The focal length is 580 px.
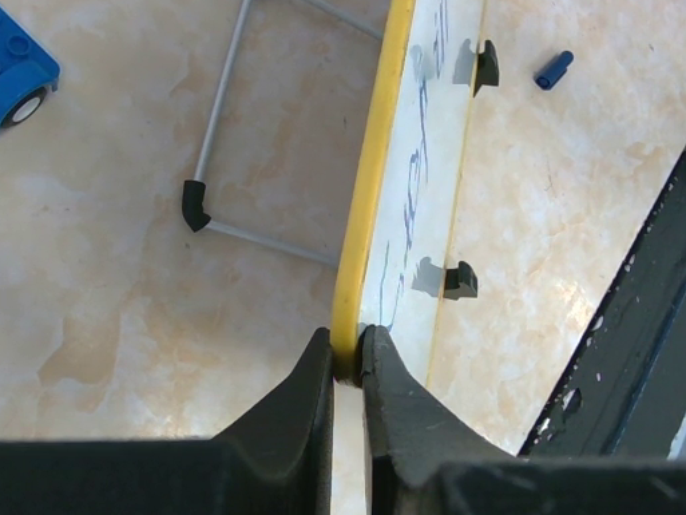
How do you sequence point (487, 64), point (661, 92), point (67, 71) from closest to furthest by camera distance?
1. point (67, 71)
2. point (487, 64)
3. point (661, 92)

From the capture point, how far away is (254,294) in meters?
0.305

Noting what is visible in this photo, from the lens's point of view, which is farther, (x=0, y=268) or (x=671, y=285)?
(x=671, y=285)

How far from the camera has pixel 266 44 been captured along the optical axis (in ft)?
1.075

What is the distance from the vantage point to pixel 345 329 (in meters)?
0.128

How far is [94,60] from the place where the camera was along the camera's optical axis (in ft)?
0.929

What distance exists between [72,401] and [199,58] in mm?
184

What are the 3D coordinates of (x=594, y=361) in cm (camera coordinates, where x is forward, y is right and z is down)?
(41.9, 18.4, 7.7)

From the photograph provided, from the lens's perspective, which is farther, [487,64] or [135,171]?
[487,64]

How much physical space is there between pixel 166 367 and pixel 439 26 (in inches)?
7.70

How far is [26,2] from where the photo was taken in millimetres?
273

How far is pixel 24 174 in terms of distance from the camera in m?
0.262

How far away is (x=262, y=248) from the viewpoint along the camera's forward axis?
31.0 centimetres

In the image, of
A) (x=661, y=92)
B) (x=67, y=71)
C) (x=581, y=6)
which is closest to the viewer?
(x=67, y=71)

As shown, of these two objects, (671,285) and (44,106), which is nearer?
(44,106)

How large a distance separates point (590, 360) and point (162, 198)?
1.040 feet

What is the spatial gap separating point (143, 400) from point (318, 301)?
10.4cm

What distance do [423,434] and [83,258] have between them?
0.229 m

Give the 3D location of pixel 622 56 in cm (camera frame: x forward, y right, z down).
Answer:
(48.8, 23.8, -17.0)

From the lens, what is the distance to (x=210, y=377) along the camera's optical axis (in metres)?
0.288

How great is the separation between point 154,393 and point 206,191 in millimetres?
104

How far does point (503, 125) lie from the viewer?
16.14 inches

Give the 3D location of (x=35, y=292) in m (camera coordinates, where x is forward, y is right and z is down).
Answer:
(0.257, -0.137, 0.016)
